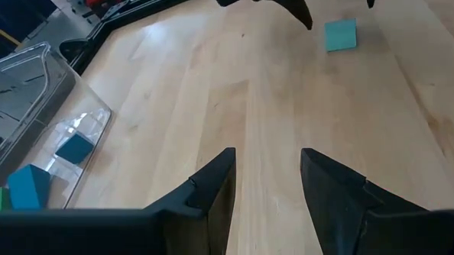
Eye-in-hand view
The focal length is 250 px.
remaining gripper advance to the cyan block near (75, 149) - 16.6 centimetres.
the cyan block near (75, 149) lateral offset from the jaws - 21.5 centimetres left.
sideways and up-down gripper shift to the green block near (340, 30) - 8.1 centimetres right, 5.6 centimetres up.
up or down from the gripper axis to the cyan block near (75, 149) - Down.
